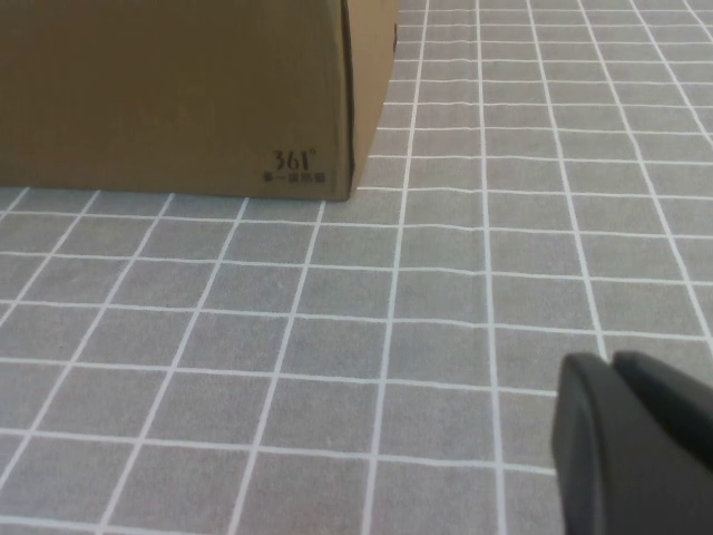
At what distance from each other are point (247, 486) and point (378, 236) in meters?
0.166

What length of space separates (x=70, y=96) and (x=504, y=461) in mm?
306

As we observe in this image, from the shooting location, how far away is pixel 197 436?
27.6 centimetres

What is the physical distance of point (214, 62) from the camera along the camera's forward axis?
359 mm

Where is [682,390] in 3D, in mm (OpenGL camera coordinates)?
(47, -16, -95)

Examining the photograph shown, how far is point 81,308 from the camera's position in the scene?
341 millimetres

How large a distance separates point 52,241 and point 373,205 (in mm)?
186

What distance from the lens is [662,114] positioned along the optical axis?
0.472 m

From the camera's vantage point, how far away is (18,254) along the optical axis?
0.378 m

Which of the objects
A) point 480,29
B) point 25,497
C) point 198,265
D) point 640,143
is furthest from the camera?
point 480,29

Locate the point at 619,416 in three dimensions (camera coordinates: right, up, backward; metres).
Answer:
(0.034, -0.017, -0.084)

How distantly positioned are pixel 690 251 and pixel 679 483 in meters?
0.332

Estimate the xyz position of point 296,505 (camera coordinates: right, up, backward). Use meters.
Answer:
(-0.019, -0.085, -0.250)

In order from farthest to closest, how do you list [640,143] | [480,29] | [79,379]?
[480,29], [640,143], [79,379]

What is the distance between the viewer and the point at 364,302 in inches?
13.15

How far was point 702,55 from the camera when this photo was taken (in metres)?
0.547

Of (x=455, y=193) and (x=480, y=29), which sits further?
(x=480, y=29)

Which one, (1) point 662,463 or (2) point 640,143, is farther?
(2) point 640,143

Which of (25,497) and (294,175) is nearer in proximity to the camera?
(25,497)

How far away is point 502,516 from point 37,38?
1.091ft

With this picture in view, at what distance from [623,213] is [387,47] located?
8.44 inches

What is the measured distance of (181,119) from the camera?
0.386 meters

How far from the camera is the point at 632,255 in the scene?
35.3cm
